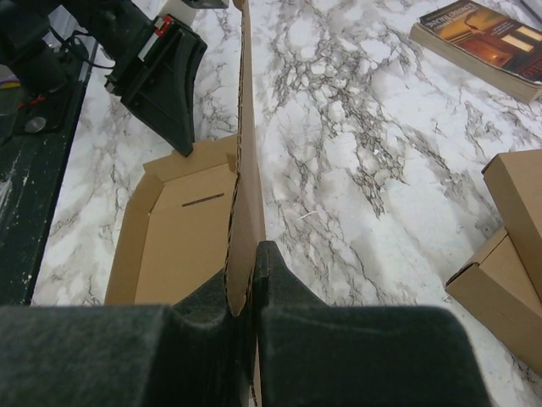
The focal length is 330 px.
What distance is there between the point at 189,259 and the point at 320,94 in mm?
293

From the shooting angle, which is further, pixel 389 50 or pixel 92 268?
pixel 389 50

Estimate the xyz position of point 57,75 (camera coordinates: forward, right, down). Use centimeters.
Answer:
(49.5, -32.4, -19.5)

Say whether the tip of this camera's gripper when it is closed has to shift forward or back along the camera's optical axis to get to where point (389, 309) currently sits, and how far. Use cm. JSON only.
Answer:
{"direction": "back", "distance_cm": 11.5}

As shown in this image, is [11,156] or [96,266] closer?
[96,266]

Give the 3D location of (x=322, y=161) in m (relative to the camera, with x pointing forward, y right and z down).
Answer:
(0.405, 0.060, -0.053)

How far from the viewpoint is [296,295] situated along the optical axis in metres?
0.09

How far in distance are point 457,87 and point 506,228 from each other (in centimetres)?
25.8

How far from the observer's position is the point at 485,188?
36.7 centimetres

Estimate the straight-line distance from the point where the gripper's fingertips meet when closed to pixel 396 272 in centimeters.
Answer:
22.6

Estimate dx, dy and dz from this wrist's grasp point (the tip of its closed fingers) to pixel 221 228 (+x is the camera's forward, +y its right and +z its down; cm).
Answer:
(18.0, -4.4, 0.5)

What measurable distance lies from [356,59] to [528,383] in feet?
1.43

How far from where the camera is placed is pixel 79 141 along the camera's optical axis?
0.46 metres

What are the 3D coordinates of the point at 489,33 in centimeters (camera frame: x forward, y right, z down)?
(47.8, 31.5, -24.9)

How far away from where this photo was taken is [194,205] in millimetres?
356

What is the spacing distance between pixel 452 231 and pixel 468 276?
79mm

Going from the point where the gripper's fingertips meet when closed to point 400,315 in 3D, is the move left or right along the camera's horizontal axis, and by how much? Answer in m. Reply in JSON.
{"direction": "right", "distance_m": 0.020}

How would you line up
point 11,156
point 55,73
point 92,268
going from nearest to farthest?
point 92,268, point 11,156, point 55,73

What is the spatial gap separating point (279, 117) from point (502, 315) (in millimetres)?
327

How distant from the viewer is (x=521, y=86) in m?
0.42

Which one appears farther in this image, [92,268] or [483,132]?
[483,132]

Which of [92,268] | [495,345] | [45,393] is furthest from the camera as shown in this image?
[92,268]

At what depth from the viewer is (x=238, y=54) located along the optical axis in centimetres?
52.8

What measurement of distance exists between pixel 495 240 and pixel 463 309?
75 millimetres

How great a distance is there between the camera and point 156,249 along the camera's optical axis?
33.6 centimetres

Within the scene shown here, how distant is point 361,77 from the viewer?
0.47 metres

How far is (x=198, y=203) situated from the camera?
1.170 feet
